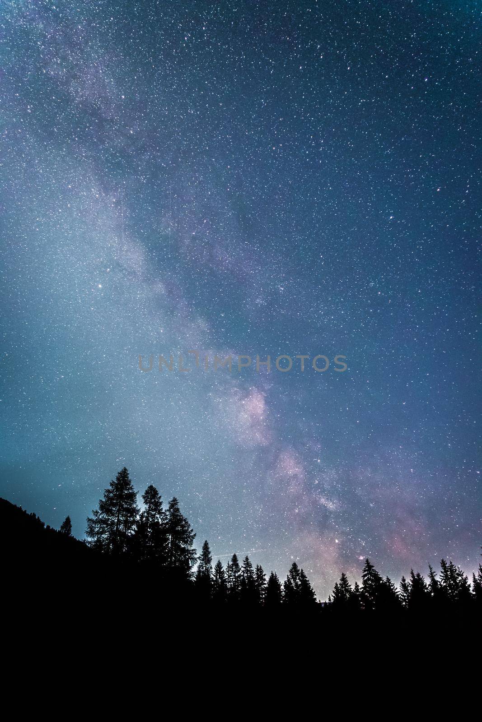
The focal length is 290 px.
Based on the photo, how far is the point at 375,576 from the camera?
38438 mm

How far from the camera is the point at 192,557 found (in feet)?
90.3

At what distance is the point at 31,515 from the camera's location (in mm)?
21047

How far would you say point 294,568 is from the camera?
49.3m

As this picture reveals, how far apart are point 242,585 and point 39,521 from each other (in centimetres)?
3215

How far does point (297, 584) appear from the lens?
147ft

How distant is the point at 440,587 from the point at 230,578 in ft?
109

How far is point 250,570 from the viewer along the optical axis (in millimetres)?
45688

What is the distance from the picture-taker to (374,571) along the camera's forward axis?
3878 cm

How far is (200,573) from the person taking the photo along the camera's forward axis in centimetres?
4169

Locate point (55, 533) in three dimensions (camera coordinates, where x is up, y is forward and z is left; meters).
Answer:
(-11.93, 20.09, 12.82)

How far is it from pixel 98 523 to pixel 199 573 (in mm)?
24024

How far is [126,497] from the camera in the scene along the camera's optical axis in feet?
87.4

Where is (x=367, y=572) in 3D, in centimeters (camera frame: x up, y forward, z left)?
(-2850, 3909, -1709)

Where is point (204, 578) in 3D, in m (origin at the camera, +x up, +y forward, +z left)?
(-22.49, 30.02, 3.78)
